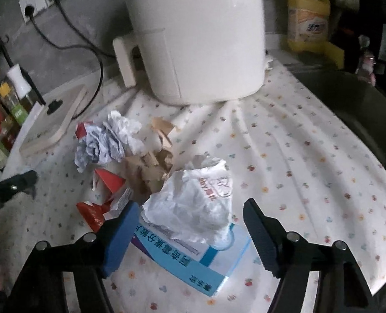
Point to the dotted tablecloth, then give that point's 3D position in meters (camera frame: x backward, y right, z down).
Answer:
[293, 158], at (-0.196, 0.122, 0.003)

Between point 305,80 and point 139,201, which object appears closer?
point 139,201

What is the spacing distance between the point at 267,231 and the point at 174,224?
0.089 metres

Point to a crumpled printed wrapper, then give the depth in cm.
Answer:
(107, 140), 20.2 cm

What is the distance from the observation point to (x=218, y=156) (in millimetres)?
217

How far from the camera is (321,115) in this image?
0.740ft

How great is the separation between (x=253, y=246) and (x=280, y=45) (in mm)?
528

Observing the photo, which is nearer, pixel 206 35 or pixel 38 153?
pixel 206 35

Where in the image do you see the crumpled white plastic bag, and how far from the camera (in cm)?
(196, 202), 15.2 cm

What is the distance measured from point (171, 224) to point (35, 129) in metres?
0.446

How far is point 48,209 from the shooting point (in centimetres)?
20.4

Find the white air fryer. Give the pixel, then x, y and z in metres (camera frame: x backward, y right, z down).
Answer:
[196, 25], at (-0.181, 0.005, -0.161)

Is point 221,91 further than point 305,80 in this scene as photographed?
No

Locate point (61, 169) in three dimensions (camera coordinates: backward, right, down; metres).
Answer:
(-0.252, -0.225, 0.023)

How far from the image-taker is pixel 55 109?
0.350m

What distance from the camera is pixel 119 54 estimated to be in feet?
0.912

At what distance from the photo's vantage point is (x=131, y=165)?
7.48 inches

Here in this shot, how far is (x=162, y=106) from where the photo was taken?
0.974ft

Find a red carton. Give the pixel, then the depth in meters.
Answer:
(95, 211), 0.163 meters

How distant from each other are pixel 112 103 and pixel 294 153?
0.339 m

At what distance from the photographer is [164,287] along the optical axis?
13.3 centimetres

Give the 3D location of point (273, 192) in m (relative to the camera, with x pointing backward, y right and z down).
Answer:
(-0.176, 0.084, 0.038)

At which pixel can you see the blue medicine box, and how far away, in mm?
(190,261), 127 mm
